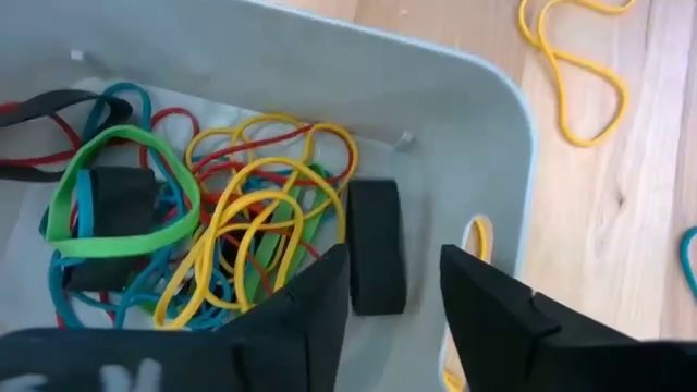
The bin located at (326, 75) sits 12.3cm from the camera.
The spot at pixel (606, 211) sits 18.5cm from the camera.
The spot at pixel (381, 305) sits 15.4cm from the camera.
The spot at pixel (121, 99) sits 15.6cm from the camera.
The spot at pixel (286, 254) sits 14.6cm from the camera.
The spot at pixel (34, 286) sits 15.3cm from the camera.
